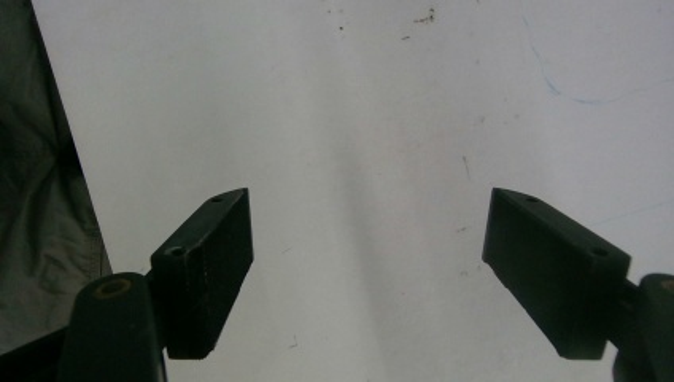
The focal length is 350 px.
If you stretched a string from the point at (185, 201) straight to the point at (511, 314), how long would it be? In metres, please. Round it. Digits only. 0.22
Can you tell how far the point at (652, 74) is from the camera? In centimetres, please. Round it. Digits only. 21
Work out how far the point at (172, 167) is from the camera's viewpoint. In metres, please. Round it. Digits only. 0.22
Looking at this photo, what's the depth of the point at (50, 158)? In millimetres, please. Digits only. 386
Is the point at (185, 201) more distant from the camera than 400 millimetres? no
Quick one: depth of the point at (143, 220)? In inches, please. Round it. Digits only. 9
